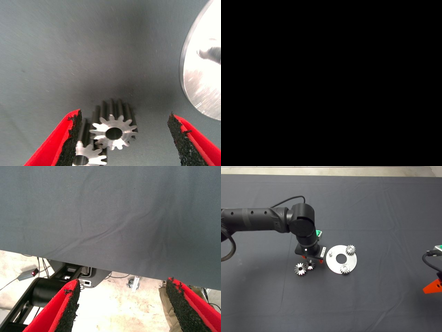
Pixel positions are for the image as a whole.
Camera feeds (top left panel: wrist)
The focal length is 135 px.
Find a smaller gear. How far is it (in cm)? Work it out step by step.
Pixel: (114, 131)
Edge pixels: (109, 103), (115, 146)
Size in pixels = sqrt((115 - 109)^2 + (146 - 103)^2) = 43 px
Actual size ≈ 4.0 cm
Distance from the camera = focal length * actual size / size in pixels = 135 * 4.0 / 43 = 12.6 cm
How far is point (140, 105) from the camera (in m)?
0.138
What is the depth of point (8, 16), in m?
0.098
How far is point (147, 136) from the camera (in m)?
0.159
